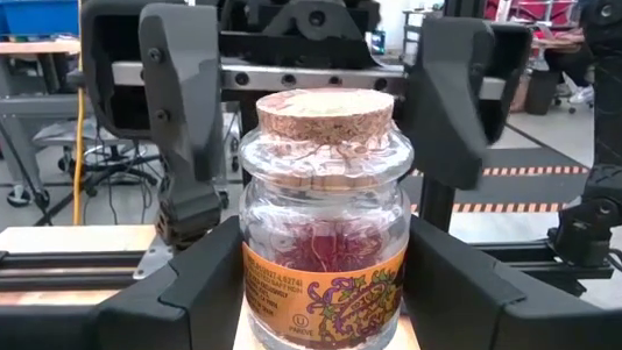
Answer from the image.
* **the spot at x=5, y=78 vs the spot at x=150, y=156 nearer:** spot at x=5, y=78
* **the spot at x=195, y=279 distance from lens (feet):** 0.2
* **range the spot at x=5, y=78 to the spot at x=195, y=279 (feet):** 8.7
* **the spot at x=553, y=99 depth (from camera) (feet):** 14.3
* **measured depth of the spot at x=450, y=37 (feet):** 0.5
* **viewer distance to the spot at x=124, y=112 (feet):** 0.6
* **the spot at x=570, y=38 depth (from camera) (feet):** 13.5
